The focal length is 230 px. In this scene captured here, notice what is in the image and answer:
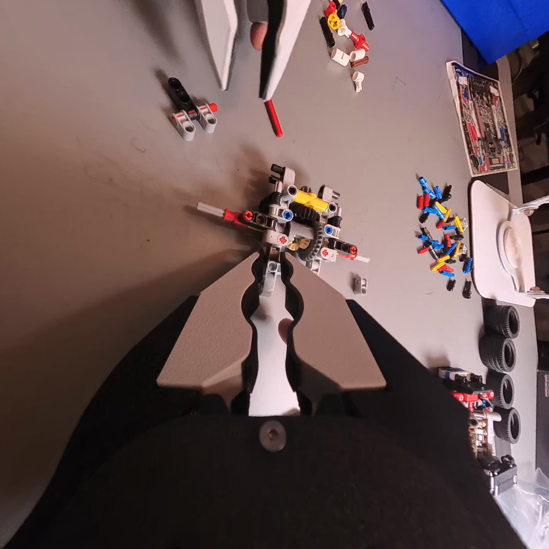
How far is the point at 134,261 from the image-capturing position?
4.91 inches

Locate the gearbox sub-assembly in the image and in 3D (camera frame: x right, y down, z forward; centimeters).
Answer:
[297,226], at (1.5, -3.2, 15.1)

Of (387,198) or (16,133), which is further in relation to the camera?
(387,198)

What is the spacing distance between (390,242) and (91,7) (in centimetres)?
26.4

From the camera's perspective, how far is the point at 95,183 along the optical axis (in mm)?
119

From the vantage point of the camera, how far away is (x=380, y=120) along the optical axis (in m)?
0.240

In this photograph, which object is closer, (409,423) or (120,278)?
(409,423)

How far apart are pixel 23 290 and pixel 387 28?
404mm

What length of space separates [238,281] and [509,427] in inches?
15.94

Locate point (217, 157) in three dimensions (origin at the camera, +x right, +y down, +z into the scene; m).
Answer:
(-0.038, -0.077, 0.152)

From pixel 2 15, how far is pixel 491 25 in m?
0.568

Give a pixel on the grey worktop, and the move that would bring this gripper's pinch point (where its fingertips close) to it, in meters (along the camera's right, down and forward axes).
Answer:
[89,208], offset (-0.094, -0.019, -0.036)

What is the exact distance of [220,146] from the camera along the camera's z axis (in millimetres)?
154

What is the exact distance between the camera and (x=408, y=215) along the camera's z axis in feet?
0.817

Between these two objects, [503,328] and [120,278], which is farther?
[503,328]

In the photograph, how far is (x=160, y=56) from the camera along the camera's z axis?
140 mm

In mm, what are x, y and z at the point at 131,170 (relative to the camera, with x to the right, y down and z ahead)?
(-79, -58, 128)

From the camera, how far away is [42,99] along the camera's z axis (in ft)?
0.367

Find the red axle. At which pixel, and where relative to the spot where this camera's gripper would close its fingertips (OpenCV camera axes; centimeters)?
(274, 119), offset (0.0, -10.1, 1.9)

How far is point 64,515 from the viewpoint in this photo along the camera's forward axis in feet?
0.131
